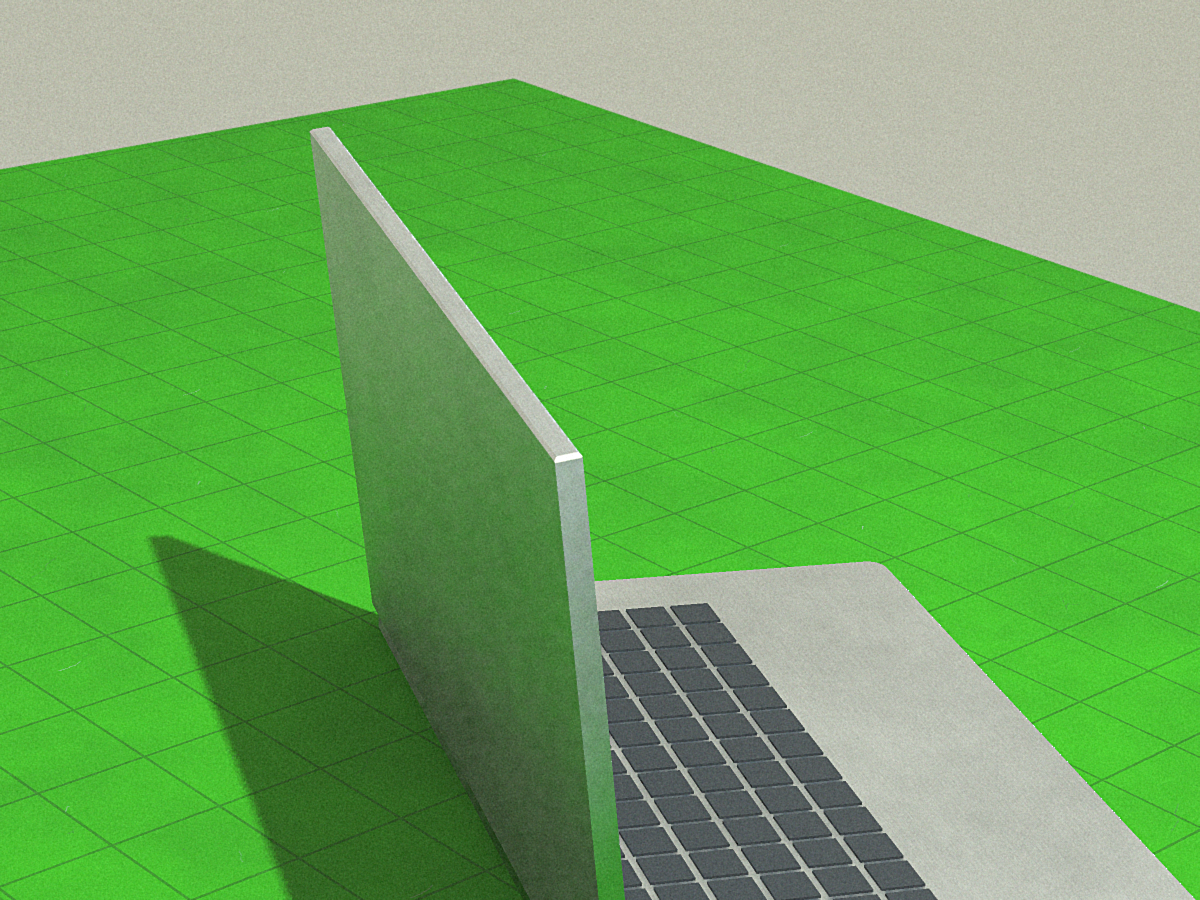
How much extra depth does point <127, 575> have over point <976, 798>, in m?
0.157 m
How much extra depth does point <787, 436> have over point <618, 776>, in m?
0.353 m
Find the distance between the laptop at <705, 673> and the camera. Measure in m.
1.108 m
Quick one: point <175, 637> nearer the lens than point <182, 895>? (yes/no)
no
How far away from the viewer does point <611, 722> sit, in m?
1.066 m
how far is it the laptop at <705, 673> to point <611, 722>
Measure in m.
0.057 m
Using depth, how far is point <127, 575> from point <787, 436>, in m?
0.350 m
